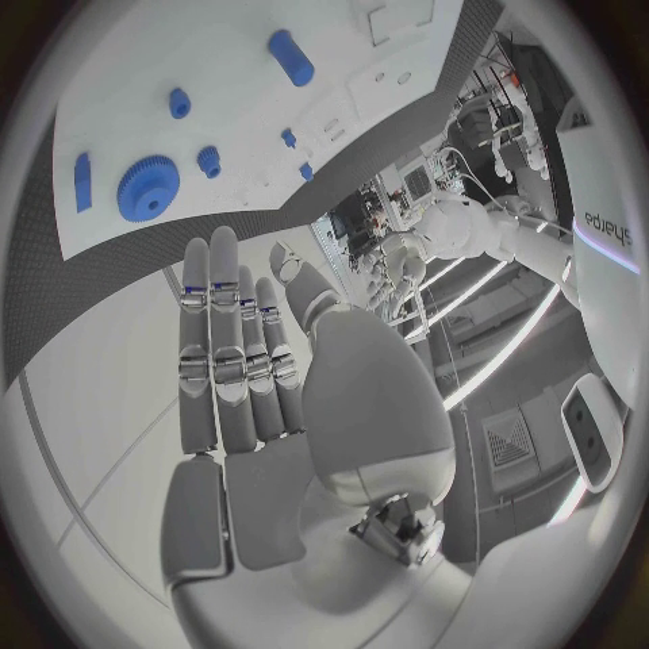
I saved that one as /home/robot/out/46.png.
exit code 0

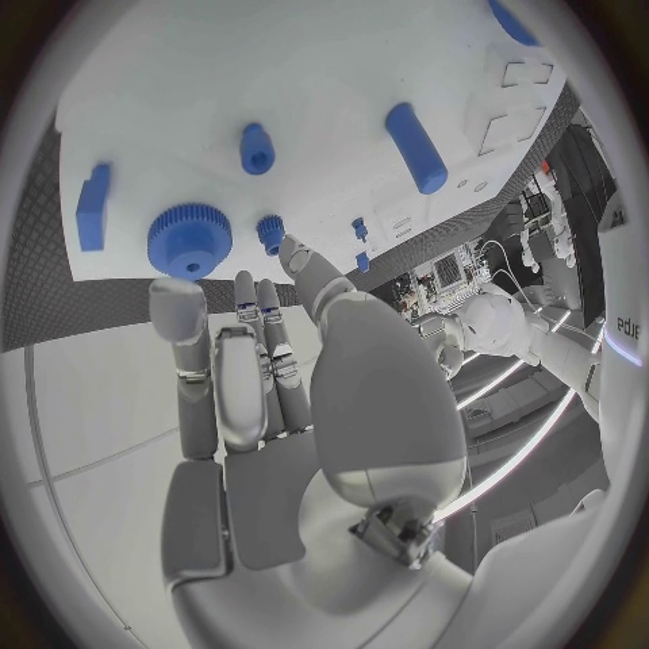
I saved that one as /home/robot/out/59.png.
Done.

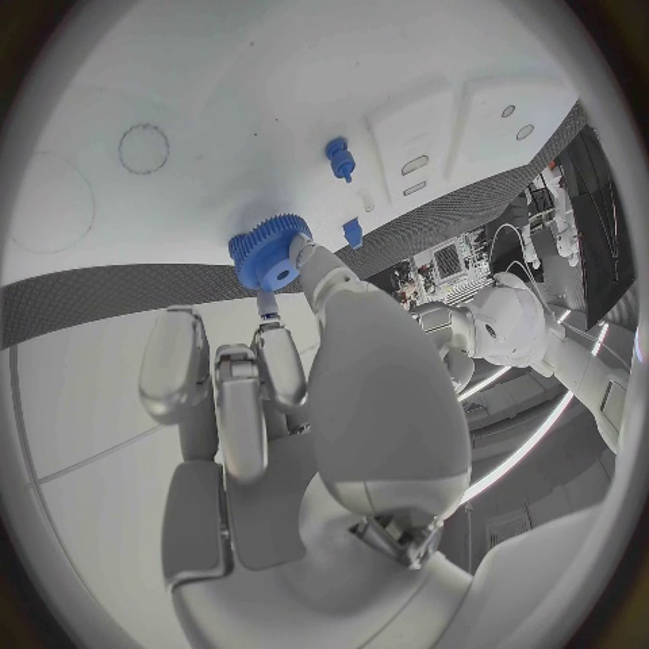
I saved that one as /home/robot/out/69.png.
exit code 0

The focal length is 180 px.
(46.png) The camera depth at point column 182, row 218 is 0.137 m.
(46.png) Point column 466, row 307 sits 3.349 m from the camera.
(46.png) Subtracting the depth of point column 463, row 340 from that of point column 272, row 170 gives -3.168 m.
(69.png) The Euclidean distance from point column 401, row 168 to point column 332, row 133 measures 0.073 m.
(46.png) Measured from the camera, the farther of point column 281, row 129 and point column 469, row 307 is point column 469, row 307.
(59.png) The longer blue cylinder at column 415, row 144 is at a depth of 0.065 m.
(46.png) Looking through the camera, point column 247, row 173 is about 0.153 m away.
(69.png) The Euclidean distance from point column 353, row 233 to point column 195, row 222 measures 0.161 m.
